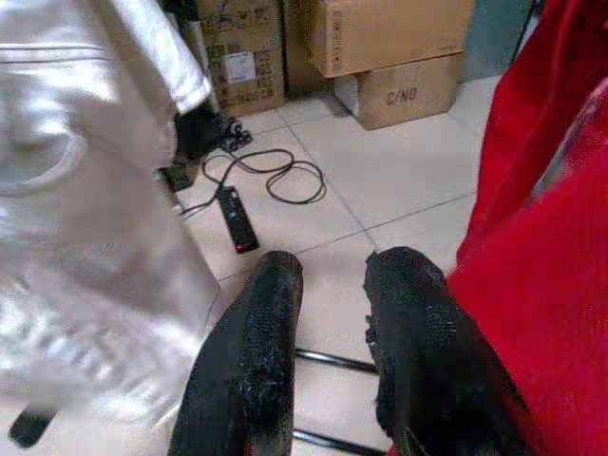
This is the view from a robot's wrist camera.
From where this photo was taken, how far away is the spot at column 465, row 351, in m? The camera sees the spot at column 465, row 351 at a depth of 0.061 m.
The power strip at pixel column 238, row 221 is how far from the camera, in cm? The camera sees the power strip at pixel column 238, row 221 at a depth of 100.4 cm.
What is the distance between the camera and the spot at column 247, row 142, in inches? Relative to the camera, the spot at column 247, row 142 sits at a depth of 48.7 in.
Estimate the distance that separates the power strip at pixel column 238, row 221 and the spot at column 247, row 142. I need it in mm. The direct distance between the power strip at pixel column 238, row 221 and the spot at column 247, row 142 works out to 348 mm.
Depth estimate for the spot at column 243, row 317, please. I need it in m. Along the camera's viewing axis, the spot at column 243, row 317 is 0.069 m out.
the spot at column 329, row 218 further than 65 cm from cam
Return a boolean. True
